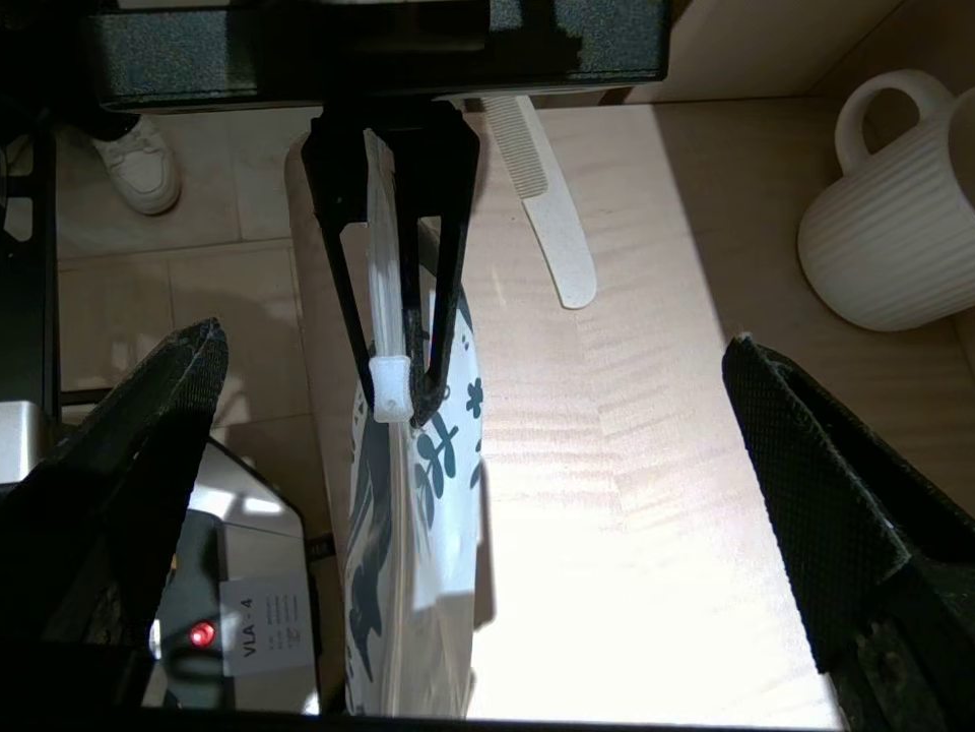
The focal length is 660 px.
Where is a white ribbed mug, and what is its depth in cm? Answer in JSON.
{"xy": [937, 204], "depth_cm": 29.1}
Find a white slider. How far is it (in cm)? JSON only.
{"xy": [387, 386], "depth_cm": 12.0}
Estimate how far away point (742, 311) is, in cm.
35.7
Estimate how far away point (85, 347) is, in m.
1.06
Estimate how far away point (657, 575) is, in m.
0.31
